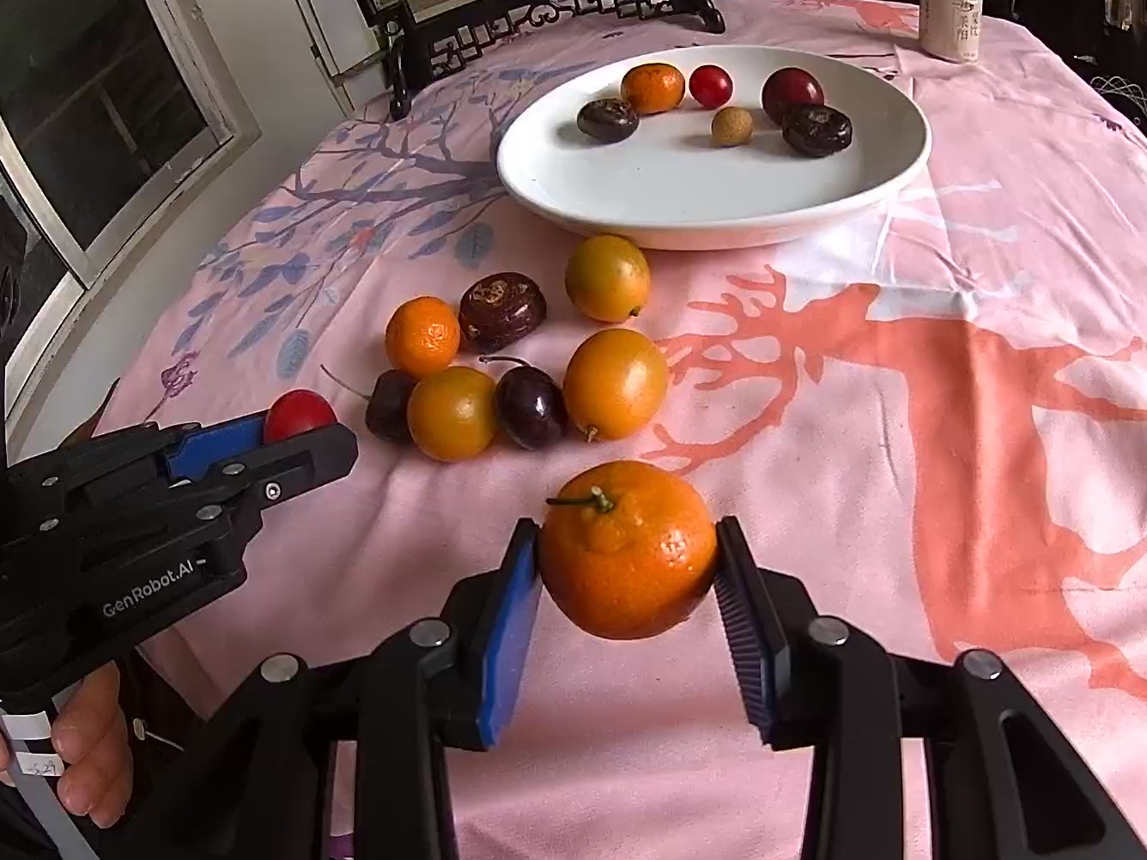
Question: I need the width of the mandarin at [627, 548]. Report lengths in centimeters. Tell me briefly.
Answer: The true width of the mandarin at [627, 548] is 3.8 centimeters.

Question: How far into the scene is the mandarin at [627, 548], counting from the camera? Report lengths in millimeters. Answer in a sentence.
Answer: Along the camera's viewing axis, the mandarin at [627, 548] is 103 millimeters out.

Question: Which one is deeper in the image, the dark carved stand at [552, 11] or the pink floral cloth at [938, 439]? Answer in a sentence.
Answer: In terms of distance to the camera, between the pink floral cloth at [938, 439] and the dark carved stand at [552, 11] the larger belongs to the dark carved stand.

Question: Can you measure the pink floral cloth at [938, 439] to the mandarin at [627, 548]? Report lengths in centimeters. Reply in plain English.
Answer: Straight-line distance, the pink floral cloth at [938, 439] to the mandarin at [627, 548]: 12.9 centimeters.

